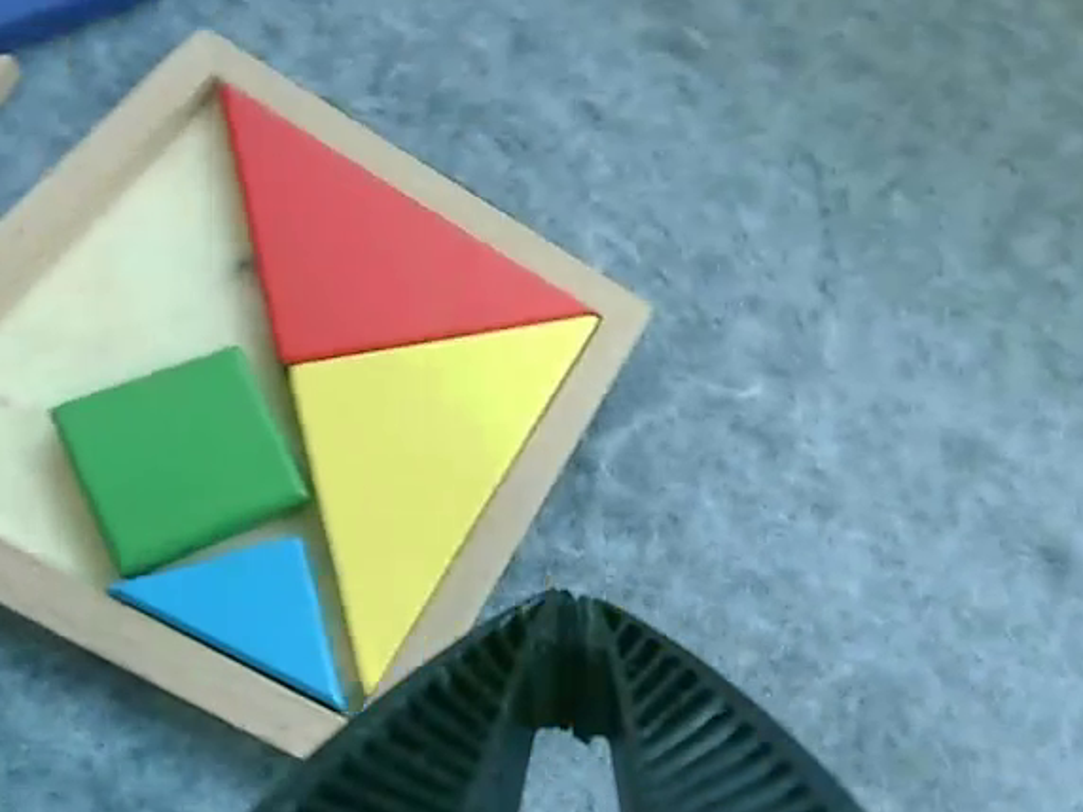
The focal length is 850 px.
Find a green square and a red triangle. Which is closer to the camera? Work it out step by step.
Green square: at (182, 462), depth ≈ 16.0 cm
Red triangle: at (364, 269), depth ≈ 18.2 cm
Comparison: 16.0 < 18.2
Closer to the camera: green square
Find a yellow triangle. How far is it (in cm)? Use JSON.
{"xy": [413, 430], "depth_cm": 17.5}
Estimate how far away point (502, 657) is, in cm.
10.8
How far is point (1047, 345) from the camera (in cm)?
24.5
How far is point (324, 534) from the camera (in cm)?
16.8
